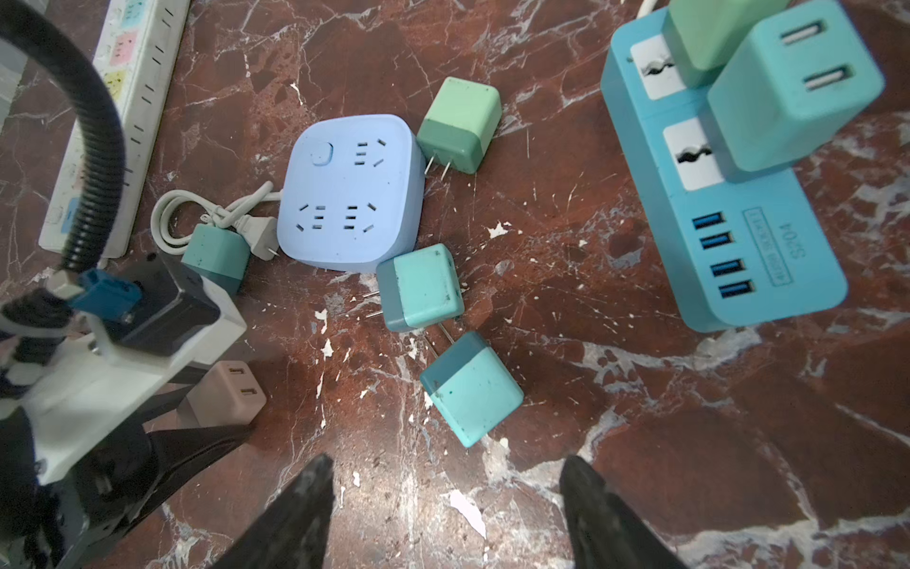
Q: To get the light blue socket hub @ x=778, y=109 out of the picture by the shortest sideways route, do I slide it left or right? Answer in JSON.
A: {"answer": "right"}
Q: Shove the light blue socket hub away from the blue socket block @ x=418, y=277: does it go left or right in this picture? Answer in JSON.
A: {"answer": "right"}
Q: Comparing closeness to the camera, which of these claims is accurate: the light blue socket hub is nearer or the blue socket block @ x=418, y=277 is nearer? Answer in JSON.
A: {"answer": "the light blue socket hub is nearer"}
